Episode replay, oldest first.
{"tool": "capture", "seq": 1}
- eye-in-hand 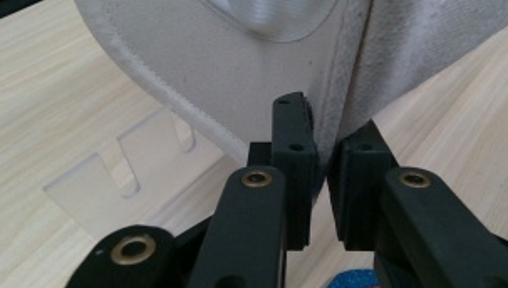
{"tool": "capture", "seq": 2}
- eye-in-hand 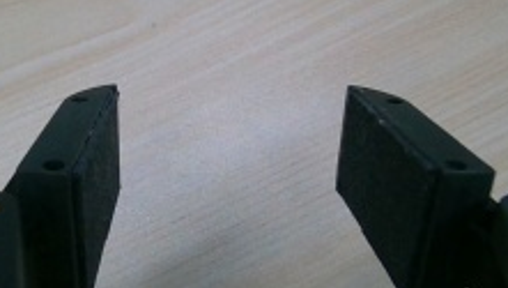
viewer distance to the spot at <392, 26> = 0.176 meters
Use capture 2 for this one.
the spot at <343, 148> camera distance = 0.115 meters
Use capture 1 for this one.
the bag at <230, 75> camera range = 0.171 meters
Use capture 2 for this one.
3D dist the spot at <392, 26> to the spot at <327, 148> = 0.055 meters
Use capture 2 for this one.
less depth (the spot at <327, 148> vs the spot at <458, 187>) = the spot at <458, 187>
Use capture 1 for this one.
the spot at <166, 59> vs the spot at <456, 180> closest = the spot at <166, 59>
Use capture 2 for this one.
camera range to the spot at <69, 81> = 0.155 meters
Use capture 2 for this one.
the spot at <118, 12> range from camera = 0.170 meters
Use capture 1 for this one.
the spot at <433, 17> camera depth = 0.072 meters
